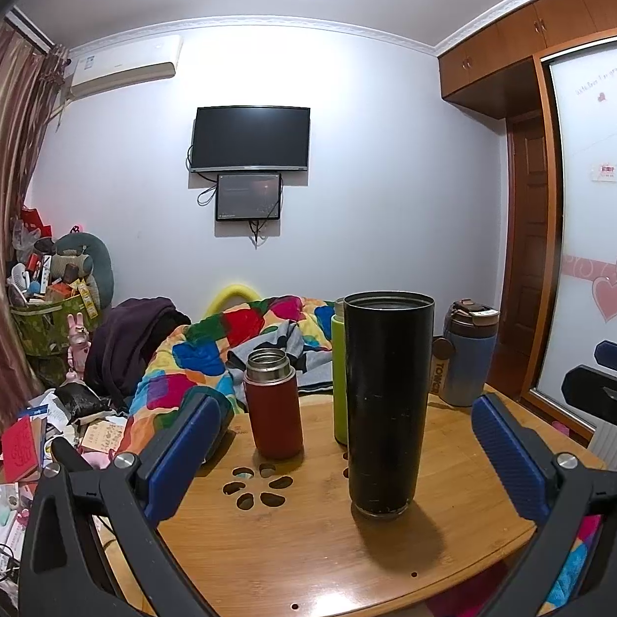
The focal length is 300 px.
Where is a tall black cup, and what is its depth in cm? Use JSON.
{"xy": [385, 405], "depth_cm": 19.8}
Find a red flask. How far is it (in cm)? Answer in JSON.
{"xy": [275, 403], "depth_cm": 30.6}
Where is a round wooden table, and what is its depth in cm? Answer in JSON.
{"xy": [307, 549], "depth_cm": 20.2}
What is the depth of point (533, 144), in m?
1.895
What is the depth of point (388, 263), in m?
2.149
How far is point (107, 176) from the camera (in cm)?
137.4
